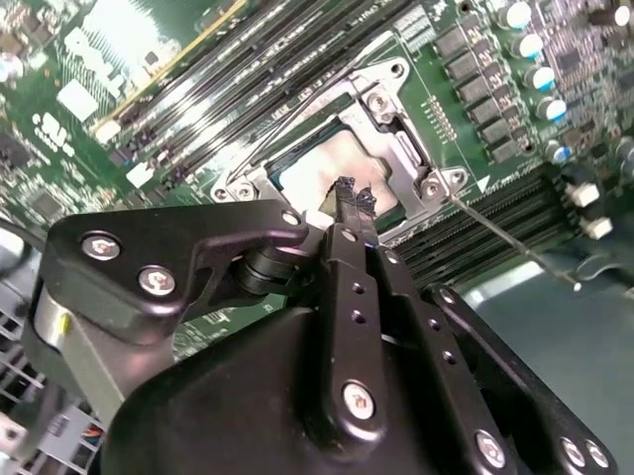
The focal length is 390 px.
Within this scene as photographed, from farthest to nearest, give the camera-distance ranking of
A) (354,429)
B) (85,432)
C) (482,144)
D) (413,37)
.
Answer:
(85,432) → (482,144) → (413,37) → (354,429)

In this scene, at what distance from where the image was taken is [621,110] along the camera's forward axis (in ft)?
0.534

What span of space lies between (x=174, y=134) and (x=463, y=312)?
0.133 metres

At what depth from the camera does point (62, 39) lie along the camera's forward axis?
5.98 inches

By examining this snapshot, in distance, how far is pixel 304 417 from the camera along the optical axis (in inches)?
2.50

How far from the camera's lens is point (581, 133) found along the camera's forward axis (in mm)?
168

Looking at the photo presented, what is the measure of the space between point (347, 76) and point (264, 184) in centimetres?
5.7

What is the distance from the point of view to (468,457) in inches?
2.42

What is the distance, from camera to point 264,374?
0.067m

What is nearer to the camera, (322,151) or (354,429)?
(354,429)

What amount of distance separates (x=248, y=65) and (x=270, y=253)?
0.086 metres

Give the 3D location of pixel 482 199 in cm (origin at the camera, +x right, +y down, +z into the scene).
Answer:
(7.9, -1.7, 18.4)

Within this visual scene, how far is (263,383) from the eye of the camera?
0.215 feet

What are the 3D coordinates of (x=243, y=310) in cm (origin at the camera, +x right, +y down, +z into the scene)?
(-4.0, 4.2, 22.0)

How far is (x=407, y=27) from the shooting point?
14.8 centimetres

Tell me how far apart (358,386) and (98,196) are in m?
0.170

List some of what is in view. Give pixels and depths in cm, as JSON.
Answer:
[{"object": "cpu", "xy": [315, 163], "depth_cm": 16.8}]
